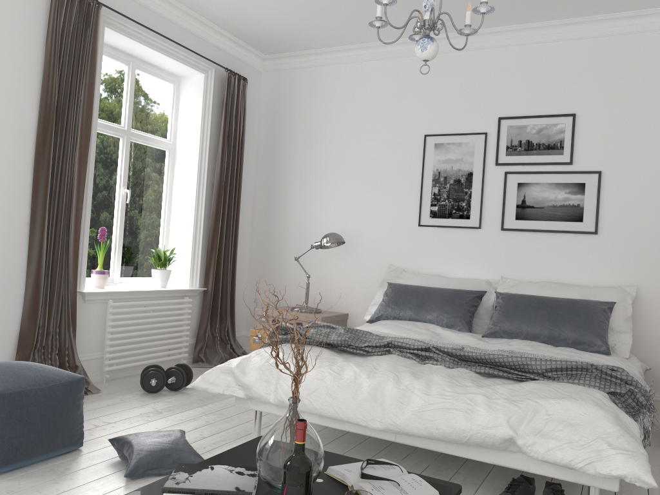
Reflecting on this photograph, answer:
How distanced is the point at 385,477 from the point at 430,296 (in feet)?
8.55

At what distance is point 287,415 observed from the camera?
1767 millimetres

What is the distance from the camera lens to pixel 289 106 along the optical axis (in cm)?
572

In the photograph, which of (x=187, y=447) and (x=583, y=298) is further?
(x=583, y=298)

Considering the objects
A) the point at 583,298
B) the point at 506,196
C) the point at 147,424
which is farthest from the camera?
the point at 506,196

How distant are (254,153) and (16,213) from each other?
2.64 meters

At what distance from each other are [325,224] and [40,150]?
8.47 feet

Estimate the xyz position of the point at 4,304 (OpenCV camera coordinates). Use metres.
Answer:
(-2.04, 0.36, 3.58)

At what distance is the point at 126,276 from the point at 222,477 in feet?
11.5

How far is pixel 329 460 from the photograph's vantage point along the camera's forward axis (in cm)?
206

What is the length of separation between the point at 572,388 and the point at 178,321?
3431 millimetres

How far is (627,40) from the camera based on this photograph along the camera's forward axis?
4343mm

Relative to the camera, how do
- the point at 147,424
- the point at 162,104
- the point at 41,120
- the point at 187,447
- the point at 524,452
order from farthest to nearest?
1. the point at 162,104
2. the point at 41,120
3. the point at 147,424
4. the point at 187,447
5. the point at 524,452

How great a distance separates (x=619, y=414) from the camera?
2.38 meters

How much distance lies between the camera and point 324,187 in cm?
549

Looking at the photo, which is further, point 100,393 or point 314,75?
point 314,75

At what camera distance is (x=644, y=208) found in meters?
4.24

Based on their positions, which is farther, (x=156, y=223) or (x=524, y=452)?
(x=156, y=223)

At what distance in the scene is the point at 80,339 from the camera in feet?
13.5

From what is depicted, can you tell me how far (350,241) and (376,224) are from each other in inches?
11.6

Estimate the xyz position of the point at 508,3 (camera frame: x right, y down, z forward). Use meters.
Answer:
(1.34, -1.82, 4.27)

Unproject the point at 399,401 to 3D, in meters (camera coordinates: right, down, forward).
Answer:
(0.32, 0.70, 2.61)

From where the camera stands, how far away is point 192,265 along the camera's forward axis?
515 centimetres
